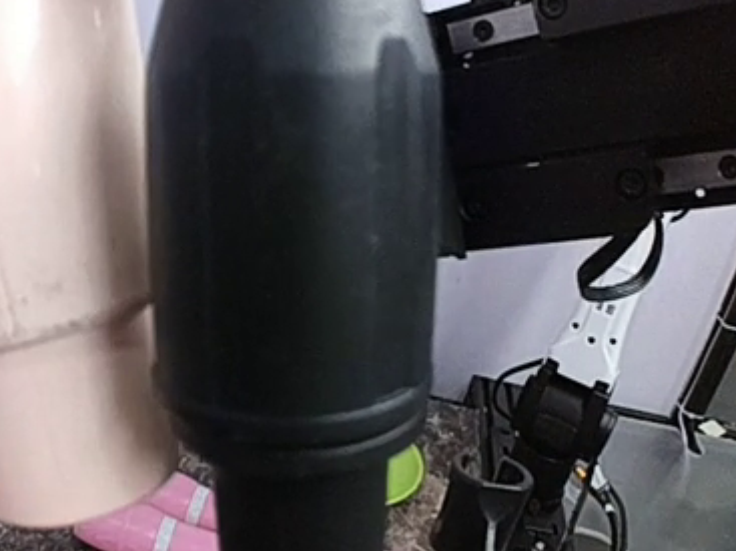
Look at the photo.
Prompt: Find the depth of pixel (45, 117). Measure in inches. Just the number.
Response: 2

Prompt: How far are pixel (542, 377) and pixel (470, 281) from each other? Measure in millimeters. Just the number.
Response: 254

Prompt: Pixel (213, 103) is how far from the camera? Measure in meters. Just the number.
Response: 0.05

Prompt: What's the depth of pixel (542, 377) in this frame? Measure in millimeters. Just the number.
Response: 566

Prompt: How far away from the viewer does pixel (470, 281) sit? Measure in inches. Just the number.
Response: 32

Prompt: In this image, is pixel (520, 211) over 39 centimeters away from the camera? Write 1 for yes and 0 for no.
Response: 0

